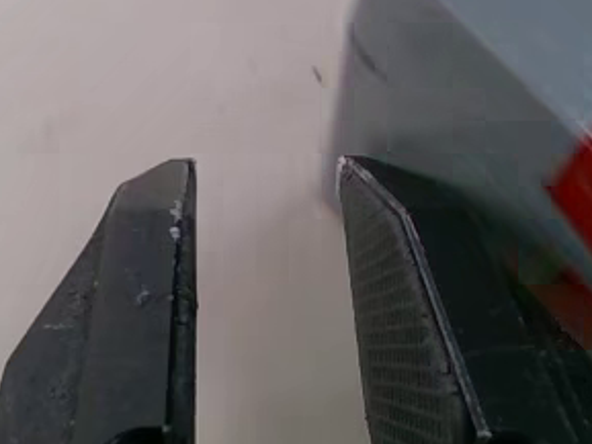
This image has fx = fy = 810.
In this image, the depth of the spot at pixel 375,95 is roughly 8.8 cm.
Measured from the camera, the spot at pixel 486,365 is 6.8 cm away.
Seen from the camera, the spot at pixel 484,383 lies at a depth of 6.6 cm.
